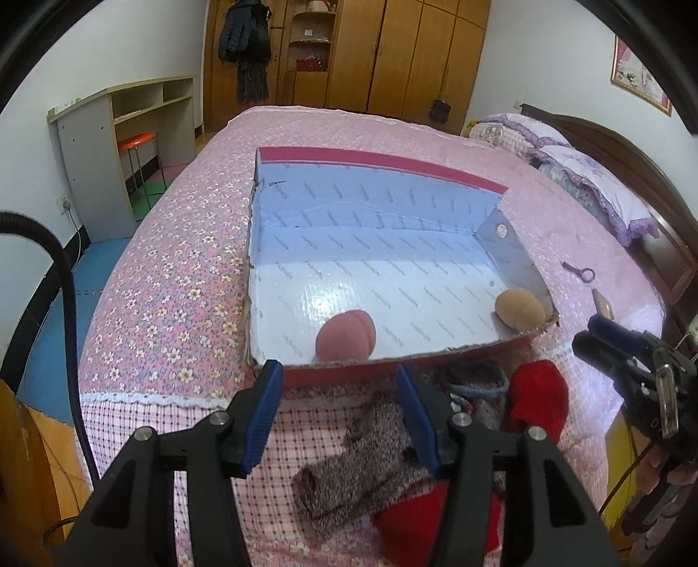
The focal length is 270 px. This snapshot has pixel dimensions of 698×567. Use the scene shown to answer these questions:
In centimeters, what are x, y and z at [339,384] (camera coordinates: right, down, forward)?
(0.1, 5.9, 17.9)

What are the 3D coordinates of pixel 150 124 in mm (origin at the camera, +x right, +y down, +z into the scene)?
(-1292, -1200, 1214)

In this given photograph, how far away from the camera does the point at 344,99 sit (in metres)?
2.127

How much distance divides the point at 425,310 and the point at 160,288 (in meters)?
0.239

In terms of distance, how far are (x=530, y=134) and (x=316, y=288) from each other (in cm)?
162.3

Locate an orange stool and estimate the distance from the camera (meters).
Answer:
(138,142), 0.856 meters

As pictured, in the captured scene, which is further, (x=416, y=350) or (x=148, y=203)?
(x=148, y=203)

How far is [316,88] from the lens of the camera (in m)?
2.095

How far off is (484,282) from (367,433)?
213 millimetres

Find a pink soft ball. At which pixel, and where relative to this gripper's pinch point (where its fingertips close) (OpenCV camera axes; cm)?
(346, 336), offset (0.6, -1.1, 3.4)

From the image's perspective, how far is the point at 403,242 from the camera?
0.913 ft

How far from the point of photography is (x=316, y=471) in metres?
0.114

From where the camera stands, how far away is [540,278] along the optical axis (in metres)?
0.224

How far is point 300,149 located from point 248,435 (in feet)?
0.662

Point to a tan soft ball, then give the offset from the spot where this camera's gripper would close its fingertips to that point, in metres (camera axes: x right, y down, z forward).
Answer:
(520, 309), offset (0.174, -0.025, 0.080)

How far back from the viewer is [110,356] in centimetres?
16.0

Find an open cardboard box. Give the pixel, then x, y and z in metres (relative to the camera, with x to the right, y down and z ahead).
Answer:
(384, 257), at (0.046, -0.040, 0.258)

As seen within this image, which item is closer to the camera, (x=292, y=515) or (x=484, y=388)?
(x=292, y=515)

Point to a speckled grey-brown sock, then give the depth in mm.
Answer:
[349, 476], 121 mm

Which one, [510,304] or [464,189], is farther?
[464,189]

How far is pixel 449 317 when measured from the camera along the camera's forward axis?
0.228 meters

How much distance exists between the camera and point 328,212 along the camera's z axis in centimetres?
25.3
